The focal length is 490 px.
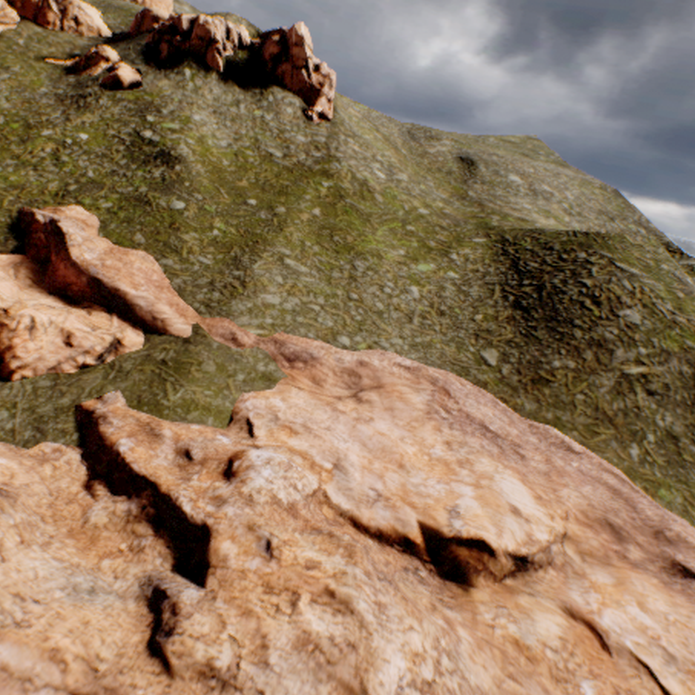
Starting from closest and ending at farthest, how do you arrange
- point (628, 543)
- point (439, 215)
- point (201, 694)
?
point (201, 694) < point (628, 543) < point (439, 215)

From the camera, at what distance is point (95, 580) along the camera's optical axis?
1499 centimetres

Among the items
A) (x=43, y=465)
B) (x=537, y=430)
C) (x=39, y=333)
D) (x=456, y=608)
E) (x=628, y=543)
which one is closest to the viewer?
(x=456, y=608)

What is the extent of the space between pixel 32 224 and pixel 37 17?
4821 centimetres

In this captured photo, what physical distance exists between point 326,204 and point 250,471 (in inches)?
1249

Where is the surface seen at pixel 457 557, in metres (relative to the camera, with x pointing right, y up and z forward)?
(4.09, -8.00, 19.73)

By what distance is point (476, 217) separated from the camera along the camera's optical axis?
5395cm

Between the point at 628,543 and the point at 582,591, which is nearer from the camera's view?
the point at 582,591

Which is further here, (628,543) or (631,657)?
(628,543)

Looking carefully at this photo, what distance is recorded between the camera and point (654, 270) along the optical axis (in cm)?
4119

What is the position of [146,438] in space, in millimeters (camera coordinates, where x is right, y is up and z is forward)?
(-8996, -3987, 21103)

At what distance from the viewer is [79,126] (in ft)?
146

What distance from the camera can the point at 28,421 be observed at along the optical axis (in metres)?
22.3

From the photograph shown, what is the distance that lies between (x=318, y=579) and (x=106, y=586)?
6.66 m

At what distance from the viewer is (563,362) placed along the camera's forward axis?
34.3 m

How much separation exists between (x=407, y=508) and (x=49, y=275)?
26029mm

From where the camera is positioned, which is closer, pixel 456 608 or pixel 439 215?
pixel 456 608

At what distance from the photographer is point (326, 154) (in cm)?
5176

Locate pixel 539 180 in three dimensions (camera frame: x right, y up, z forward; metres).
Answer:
(25.92, 23.21, 70.09)

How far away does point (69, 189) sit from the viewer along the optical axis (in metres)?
38.0

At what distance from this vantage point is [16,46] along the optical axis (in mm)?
53420

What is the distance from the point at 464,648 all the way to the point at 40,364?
23.2 metres

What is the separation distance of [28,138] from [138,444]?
123 feet
